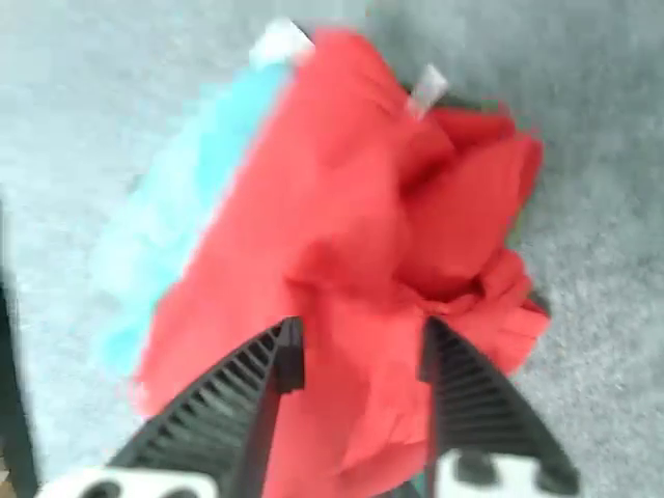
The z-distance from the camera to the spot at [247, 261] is 18.3 cm.
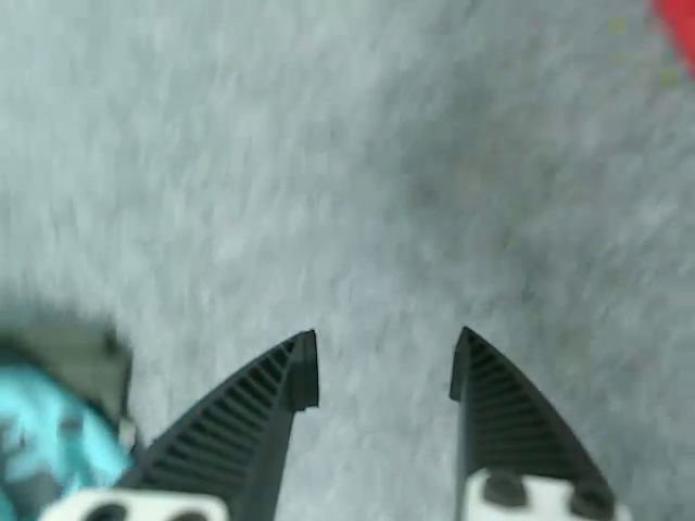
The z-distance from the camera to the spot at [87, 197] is 25.0 cm.
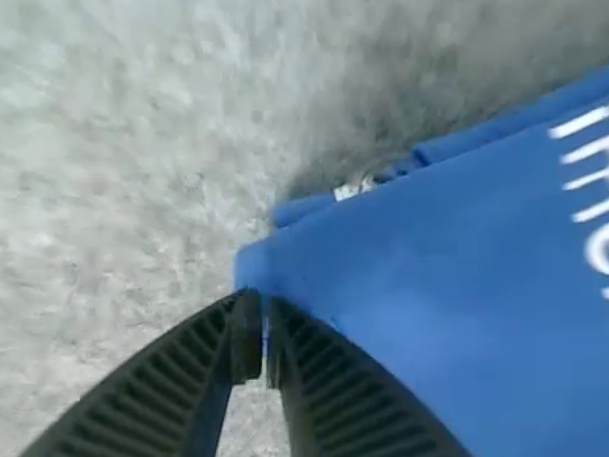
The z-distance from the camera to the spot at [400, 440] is 8.9 cm.
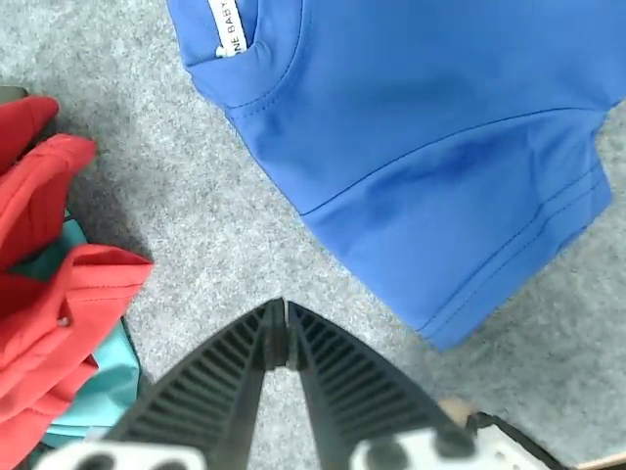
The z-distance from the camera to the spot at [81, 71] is 22.1 cm.
